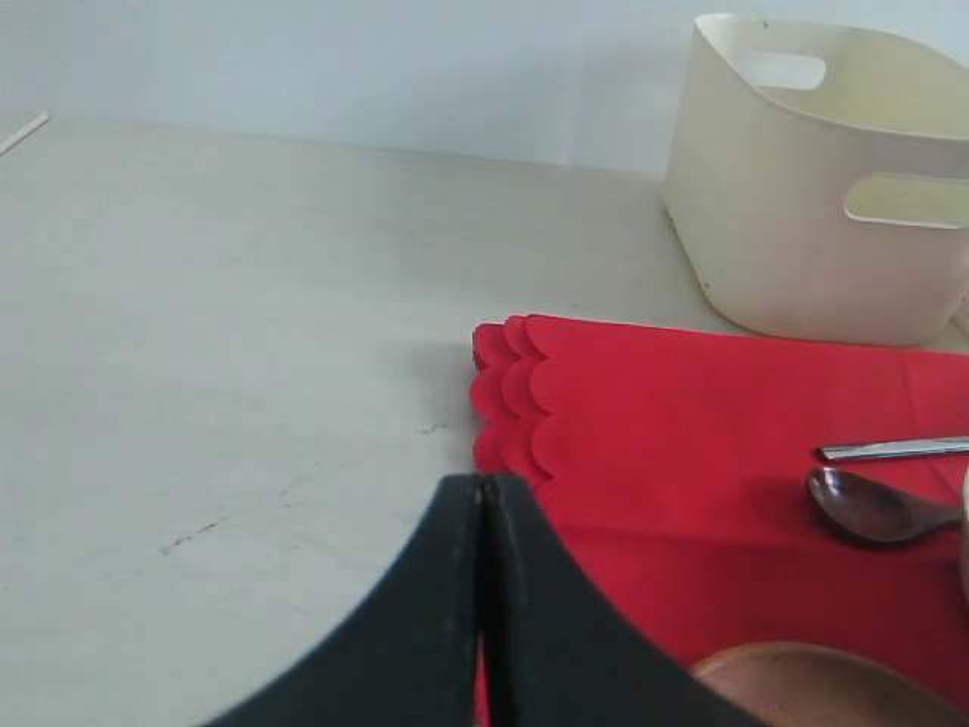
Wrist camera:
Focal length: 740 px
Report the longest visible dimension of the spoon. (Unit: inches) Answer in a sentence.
End to end, the spoon spans about 2.3 in.
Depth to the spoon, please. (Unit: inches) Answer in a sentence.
The spoon has a depth from the camera of 13.7 in.
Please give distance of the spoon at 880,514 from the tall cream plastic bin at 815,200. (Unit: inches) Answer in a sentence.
The spoon at 880,514 and the tall cream plastic bin at 815,200 are 6.6 in apart.
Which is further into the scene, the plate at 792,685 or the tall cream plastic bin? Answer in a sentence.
Comparing how far the plate at 792,685 and the tall cream plastic bin are from the camera, the farther is the tall cream plastic bin.
